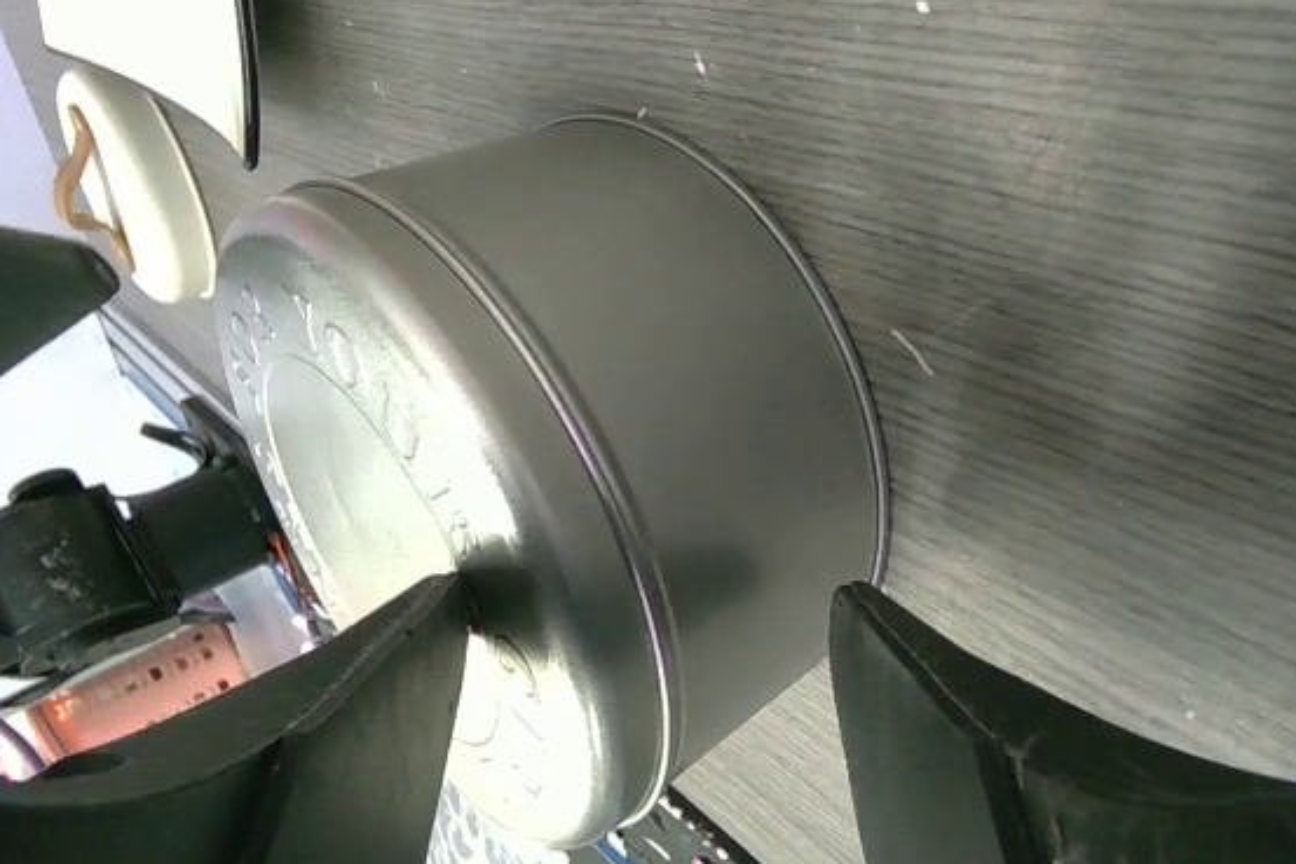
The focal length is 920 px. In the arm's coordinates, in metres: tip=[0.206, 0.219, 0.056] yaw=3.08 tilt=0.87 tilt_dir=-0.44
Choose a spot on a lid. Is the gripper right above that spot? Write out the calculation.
Lid: pixel (415, 450)
Spot straight below the gripper: (646, 596)
Error right in the image: about -0.027 m
Error up in the image: about 0.025 m
Image right, in the arm's axes = (cos(yaw), sin(yaw)) = (cos(3.08), sin(3.08)) = (-0.998, 0.062)
Image up, in the arm's axes = (-sin(yaw), cos(yaw)) = (-0.062, -0.998)
Move = error right * image right + error up * image up = -0.027 * (-0.998, 0.062) + 0.025 * (-0.062, -0.998) = (0.025, -0.027) m
New position = tip + move = (0.206, 0.219) + (0.025, -0.027) = (0.231, 0.192) m
Length of the move = sqrt(0.025^2 + (-0.027)^2) = 0.037 m
Lined up (within 0.02 m)? 0.037 >= 0.02, so no
